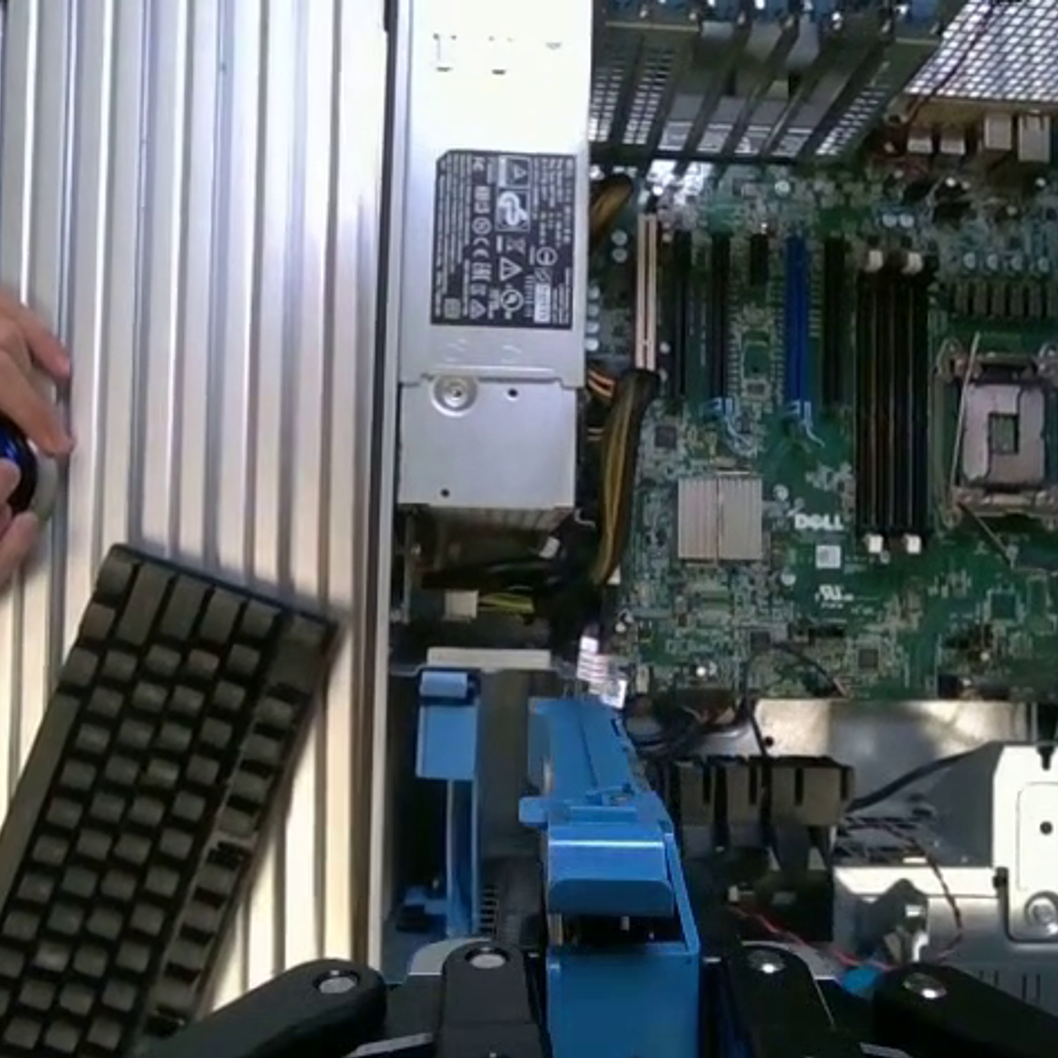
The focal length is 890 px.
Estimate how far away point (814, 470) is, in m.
0.47
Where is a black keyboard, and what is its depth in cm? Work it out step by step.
Pixel: (135, 812)
Edge pixels: (10, 804), (236, 894)
Apparent size = sqrt((236 - 10)**2 + (894 - 804)**2) = 243 px
True size ~ 12.0 cm
Depth = focal length * true size / apparent size = 890 * 12.0 / 243 = 44.0 cm
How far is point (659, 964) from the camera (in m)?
0.10
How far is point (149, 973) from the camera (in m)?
0.43
